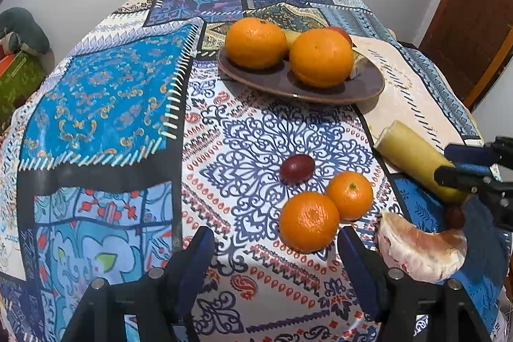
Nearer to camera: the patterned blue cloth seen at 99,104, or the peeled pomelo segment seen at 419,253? the peeled pomelo segment
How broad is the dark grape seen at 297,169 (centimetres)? 2.8 cm
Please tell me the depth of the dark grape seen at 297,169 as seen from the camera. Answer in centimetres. 15.4 cm
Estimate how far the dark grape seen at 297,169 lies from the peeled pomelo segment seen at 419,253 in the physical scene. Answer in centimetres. 10.6 cm
